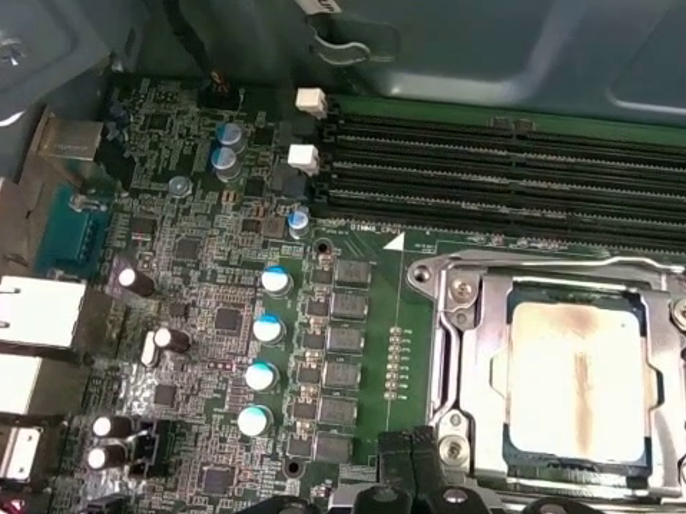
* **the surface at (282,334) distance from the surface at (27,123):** 93 mm
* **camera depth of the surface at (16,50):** 127 mm
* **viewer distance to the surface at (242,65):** 190 mm
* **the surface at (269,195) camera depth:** 188 mm
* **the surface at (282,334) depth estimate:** 172 mm
